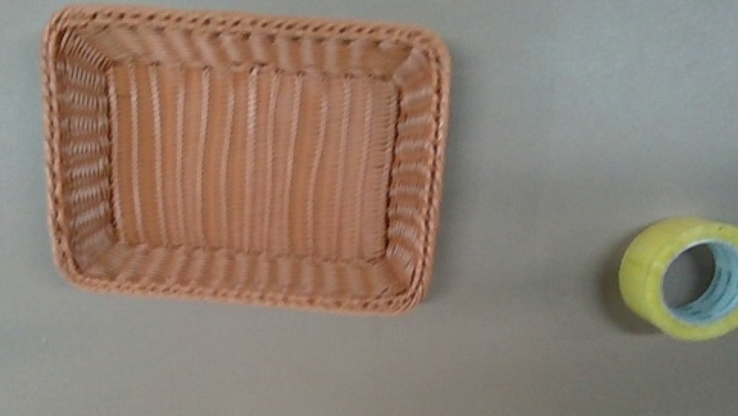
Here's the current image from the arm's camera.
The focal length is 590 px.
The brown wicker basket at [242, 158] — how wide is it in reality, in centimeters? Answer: around 24.2 cm
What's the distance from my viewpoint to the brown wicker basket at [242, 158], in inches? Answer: around 22.3 in
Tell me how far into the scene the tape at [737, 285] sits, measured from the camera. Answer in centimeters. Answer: around 54.6 cm
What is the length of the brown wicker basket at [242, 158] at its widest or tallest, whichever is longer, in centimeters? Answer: around 34.2 cm
